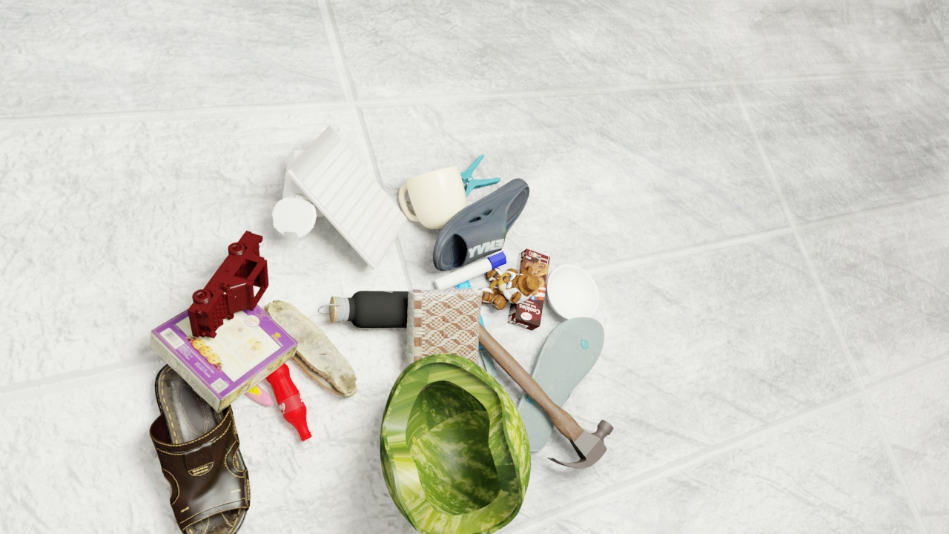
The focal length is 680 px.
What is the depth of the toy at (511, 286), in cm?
119.8
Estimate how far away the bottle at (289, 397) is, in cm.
102.1
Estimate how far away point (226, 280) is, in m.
0.95
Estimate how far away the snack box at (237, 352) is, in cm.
98.0
